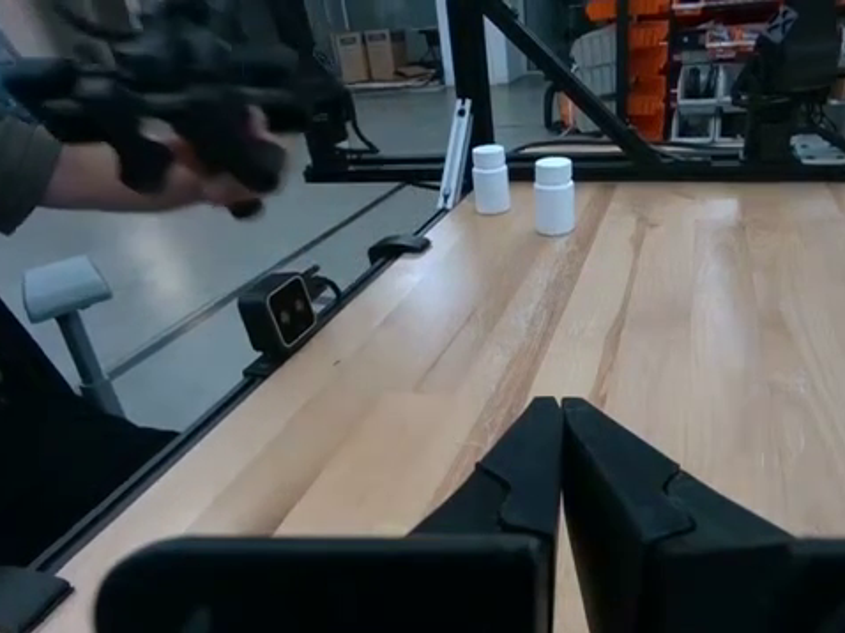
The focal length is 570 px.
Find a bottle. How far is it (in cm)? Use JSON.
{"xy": [490, 170], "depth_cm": 63.7}
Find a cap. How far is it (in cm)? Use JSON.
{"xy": [554, 167], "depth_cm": 55.7}
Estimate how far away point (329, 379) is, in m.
0.392
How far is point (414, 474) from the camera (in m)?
0.305
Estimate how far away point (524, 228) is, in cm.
61.2
